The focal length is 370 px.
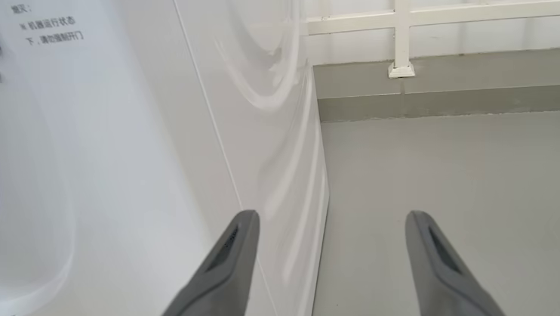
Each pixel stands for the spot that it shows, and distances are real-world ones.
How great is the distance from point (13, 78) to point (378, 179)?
0.715m

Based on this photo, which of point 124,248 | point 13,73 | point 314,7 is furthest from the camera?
point 314,7

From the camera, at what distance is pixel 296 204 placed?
1.569 ft

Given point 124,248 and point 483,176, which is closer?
point 124,248

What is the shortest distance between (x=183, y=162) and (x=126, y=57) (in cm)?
6.1

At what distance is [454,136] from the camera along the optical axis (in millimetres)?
926

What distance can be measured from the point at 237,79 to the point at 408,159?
67.6cm

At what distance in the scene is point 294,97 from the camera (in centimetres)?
49.9

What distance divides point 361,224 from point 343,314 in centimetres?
20.9

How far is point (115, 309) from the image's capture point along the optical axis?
1.018 ft

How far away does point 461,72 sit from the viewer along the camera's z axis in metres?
1.056

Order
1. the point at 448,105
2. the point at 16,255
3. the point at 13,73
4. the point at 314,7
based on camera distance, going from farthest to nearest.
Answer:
the point at 314,7
the point at 448,105
the point at 16,255
the point at 13,73

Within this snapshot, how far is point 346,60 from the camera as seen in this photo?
1.243 m

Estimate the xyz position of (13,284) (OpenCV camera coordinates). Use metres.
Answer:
(-0.247, 0.117, 0.353)

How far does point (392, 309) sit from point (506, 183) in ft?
1.332

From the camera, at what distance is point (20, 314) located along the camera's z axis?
13.64 inches

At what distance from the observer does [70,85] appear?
7.63 inches

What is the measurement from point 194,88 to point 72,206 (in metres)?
0.110

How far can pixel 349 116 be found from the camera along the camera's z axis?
3.553ft

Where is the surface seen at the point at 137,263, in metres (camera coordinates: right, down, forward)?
(-0.101, 0.075, 0.267)

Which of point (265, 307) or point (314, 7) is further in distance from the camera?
point (314, 7)

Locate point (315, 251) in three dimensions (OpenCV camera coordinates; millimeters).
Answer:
(58, 155, 600)

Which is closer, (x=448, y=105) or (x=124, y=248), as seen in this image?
(x=124, y=248)
